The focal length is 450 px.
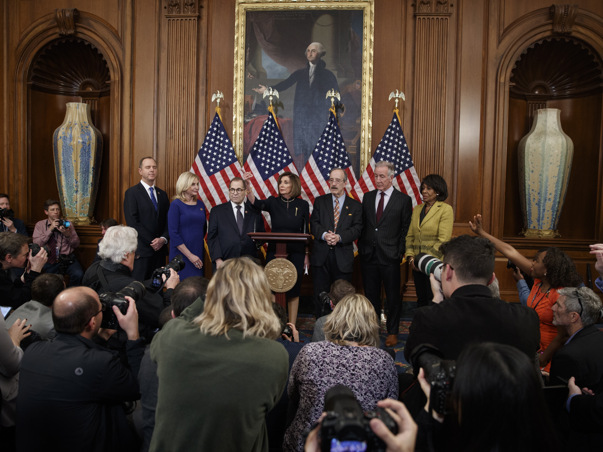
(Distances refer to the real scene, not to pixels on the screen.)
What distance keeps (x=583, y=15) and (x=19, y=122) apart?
7.81 metres

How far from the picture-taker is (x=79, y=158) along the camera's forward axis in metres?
6.37

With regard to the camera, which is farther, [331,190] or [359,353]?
[331,190]

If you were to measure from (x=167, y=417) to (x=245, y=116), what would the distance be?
5.04 metres

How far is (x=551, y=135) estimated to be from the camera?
5.84 meters

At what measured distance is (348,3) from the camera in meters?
5.87

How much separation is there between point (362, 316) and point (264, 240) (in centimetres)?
234

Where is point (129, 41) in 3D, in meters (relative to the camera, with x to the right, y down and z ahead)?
(-2.35, -2.51, 6.18)

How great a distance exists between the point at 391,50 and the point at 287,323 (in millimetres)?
4328

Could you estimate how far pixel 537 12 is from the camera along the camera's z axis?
18.9 ft

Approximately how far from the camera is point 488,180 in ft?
19.1

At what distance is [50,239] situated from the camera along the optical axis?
5.71 m

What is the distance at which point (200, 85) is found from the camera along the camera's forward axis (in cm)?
614

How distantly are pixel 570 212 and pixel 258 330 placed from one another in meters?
6.32

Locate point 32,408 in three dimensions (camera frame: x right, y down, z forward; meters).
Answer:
(-1.00, 0.68, 1.70)

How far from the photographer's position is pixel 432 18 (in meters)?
5.79

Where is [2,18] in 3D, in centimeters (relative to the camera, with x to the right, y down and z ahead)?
(-420, -292, 641)

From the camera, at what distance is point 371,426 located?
93 cm

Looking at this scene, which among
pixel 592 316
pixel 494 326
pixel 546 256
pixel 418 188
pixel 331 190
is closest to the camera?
pixel 494 326

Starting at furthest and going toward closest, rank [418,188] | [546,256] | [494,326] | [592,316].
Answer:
[418,188] > [546,256] > [592,316] > [494,326]

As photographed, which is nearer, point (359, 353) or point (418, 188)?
point (359, 353)

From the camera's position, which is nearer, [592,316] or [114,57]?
[592,316]

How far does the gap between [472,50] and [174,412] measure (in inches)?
228
